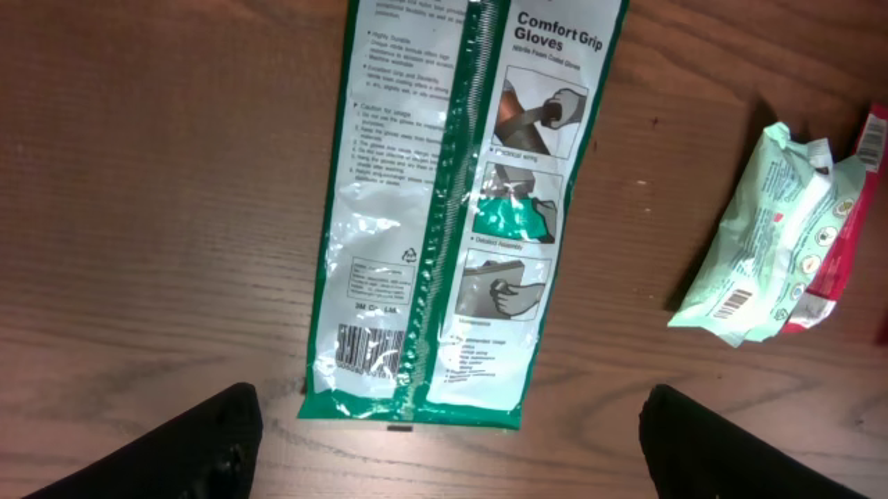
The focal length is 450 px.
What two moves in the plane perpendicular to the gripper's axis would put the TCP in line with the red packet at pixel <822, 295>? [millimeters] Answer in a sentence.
Aligning the claw with the red packet at pixel <822, 295> in gripper coordinates takes 243mm right and 82mm down.
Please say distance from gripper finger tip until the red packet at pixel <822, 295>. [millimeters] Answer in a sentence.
The red packet at pixel <822, 295> lies roughly 312mm from the fingertips.
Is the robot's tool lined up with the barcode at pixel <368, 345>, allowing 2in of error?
No.
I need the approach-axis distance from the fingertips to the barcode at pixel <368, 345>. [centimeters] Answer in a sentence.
The barcode at pixel <368, 345> lies ahead of the gripper tips, along the gripper axis, by 13cm.
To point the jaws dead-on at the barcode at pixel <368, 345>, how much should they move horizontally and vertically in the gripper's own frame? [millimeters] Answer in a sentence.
The alignment correction needed for the barcode at pixel <368, 345> in the end effector's frame is 44mm left and 88mm down.
